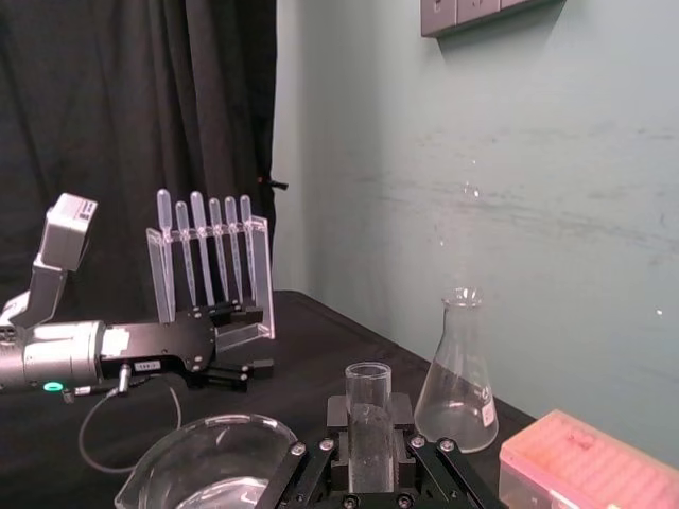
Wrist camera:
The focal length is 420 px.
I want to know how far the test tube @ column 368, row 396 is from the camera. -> I'd say 15.4 centimeters.
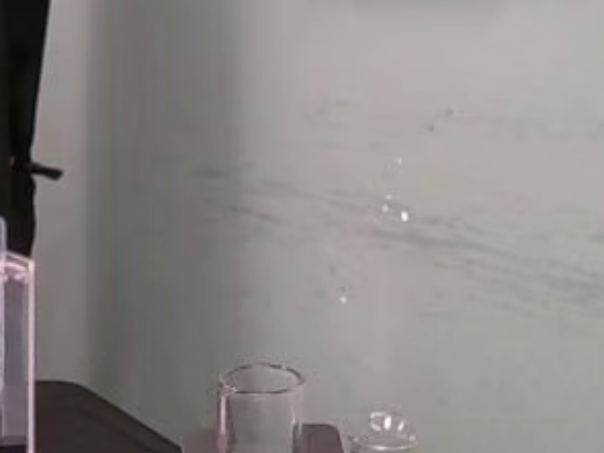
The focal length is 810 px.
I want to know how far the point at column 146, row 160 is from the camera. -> I'd say 125.6 centimeters.
